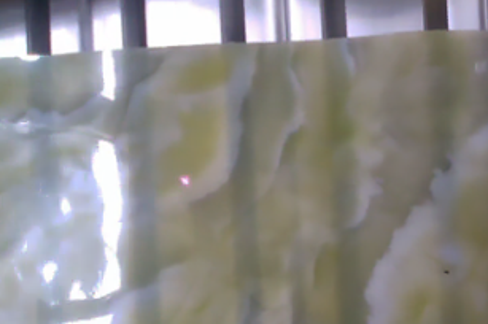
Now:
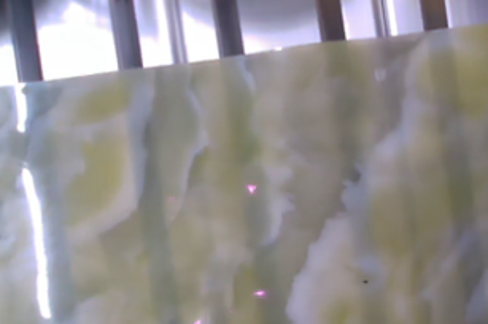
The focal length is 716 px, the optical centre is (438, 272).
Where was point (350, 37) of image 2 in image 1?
[453, 27]
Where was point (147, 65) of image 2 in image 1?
[249, 41]
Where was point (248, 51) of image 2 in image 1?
[351, 34]
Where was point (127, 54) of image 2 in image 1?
[231, 28]
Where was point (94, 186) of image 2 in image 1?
[188, 155]
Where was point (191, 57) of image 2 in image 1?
[294, 36]
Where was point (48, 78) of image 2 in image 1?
[152, 45]
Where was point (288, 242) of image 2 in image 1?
[373, 226]
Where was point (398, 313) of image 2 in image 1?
[476, 306]
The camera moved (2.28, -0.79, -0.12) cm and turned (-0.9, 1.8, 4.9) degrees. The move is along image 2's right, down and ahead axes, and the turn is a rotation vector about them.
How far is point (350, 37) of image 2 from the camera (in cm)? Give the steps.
In image 1: (453, 27)
Lens distortion: small
Without the rotation = (453, 27) rotated by (0.9, -1.8, -4.9) degrees = (409, 15)
Parallax in x = 409 - 350 = 59 px
Pixels from centre = 409 - 438 = -29 px
Depth = (focal length * move right - pixels from centre * move ahead) / parallax = (716 * 2.28 - (-29) * (-0.12)) / 59 = (1632.48 - 3.48) / 59 = 1629 / 59 = 27.6 cm
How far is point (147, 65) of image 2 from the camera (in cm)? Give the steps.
In image 1: (249, 41)
Lens distortion: small
Without the rotation = (249, 41) rotated by (0.9, -1.8, -4.9) degrees = (204, 45)
Parallax in x = 204 - 147 = 57 px
Pixels from centre = 204 - 438 = -234 px
Depth = (focal length * move right - pixels from centre * move ahead) / parallax = (716 * 2.28 - (-234) * (-0.12)) / 57 = (1632.48 - 28.08) / 57 = 1604.4 / 57 = 28.1 cm
